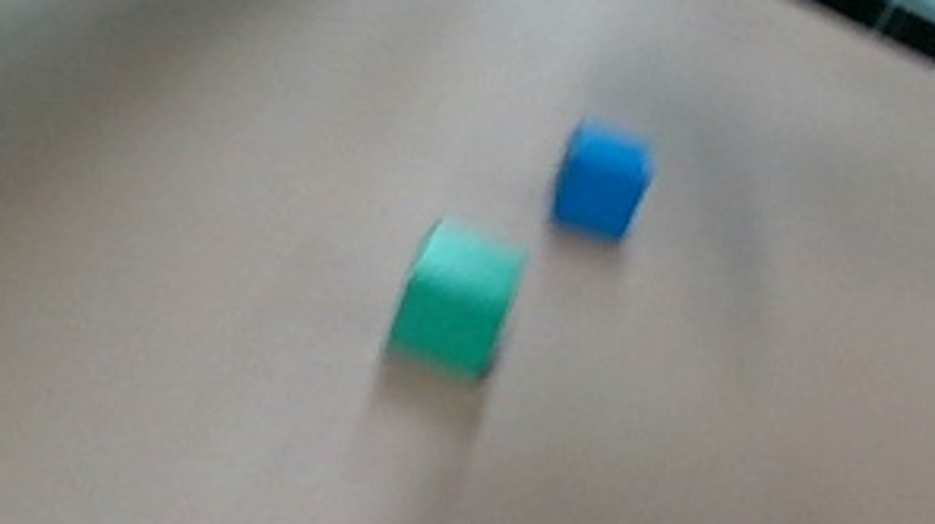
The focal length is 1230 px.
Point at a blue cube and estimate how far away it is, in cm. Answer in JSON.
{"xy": [604, 181], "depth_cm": 77.0}
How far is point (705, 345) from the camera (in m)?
0.734
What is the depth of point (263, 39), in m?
0.831
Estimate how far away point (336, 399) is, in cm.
56.3
